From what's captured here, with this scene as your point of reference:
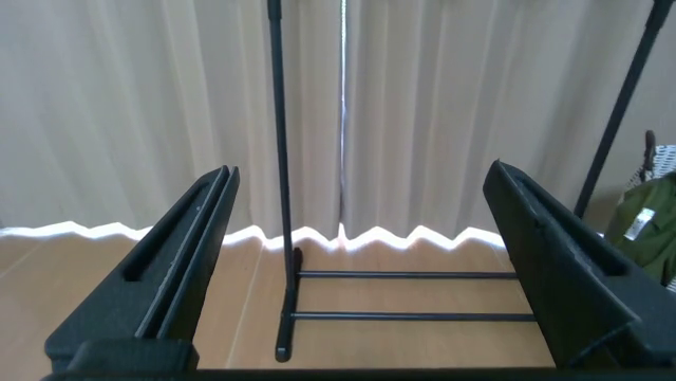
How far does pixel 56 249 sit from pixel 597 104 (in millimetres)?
1732

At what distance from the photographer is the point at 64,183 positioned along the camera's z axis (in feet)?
3.851

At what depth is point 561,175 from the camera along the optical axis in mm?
1086

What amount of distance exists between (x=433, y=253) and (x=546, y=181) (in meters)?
0.431

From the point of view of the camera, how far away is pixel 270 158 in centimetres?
107.0

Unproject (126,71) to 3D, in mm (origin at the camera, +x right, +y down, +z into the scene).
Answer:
(-595, -342, 974)

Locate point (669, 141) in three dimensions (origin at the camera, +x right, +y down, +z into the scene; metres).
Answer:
(0.976, -0.146, 0.994)

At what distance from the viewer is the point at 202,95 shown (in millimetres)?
1002

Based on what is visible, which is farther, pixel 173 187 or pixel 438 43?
pixel 173 187

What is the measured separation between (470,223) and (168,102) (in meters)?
1.045

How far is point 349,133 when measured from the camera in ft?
3.378

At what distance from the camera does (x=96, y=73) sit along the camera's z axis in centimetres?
97.9

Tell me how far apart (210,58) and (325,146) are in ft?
1.325

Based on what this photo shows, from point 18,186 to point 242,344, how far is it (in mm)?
1002

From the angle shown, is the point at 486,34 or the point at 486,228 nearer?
the point at 486,34

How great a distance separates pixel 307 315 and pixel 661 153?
976 millimetres

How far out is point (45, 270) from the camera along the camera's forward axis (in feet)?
3.454

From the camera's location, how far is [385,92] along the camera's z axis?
3.182 feet

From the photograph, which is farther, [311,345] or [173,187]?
[173,187]

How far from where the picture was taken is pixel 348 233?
119.0cm

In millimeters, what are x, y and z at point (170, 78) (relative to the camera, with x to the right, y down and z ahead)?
(-470, -322, 980)
